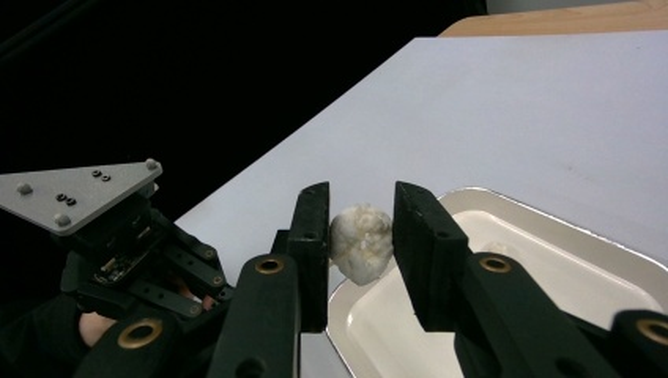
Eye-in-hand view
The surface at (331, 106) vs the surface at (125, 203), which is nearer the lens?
the surface at (125, 203)
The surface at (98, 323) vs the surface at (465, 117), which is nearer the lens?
the surface at (98, 323)
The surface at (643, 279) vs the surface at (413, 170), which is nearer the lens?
the surface at (643, 279)
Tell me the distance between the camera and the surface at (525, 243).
around 21.8 cm
